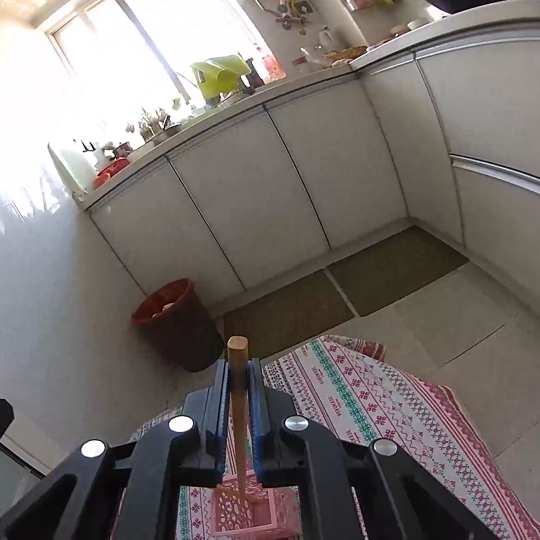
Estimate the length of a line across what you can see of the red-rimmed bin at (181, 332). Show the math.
Physical span ≈ 36.5 cm
Edges: (156, 291), (204, 369)
Apparent span = √((204 − 156)² + (369 − 291)²) = 92 px
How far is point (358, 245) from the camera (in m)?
1.136
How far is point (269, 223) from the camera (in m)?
1.067
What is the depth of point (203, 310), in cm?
105.7
